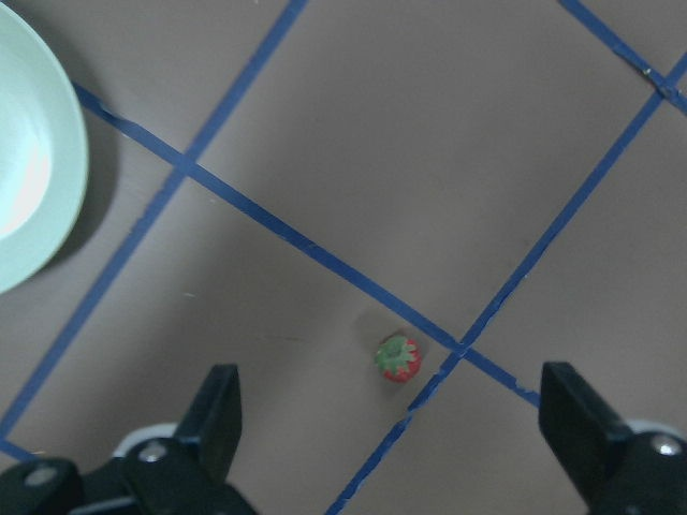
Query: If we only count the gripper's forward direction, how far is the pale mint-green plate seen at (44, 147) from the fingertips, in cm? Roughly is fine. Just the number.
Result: 17
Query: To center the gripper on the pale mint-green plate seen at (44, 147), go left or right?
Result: left
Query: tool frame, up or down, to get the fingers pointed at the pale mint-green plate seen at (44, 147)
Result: up
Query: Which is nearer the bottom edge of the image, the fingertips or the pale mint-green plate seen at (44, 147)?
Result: the fingertips
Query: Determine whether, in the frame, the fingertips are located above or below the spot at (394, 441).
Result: above
